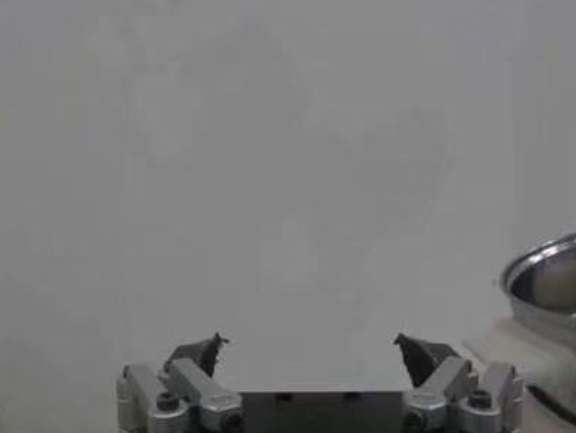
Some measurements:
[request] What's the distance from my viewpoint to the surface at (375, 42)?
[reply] 0.627 m
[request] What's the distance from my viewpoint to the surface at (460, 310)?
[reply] 0.676 m
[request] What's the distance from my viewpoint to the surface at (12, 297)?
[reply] 0.655 m
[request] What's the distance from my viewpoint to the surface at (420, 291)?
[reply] 0.671 m
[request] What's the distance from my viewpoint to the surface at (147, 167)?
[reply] 0.640 m
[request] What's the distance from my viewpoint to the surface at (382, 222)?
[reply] 0.657 m
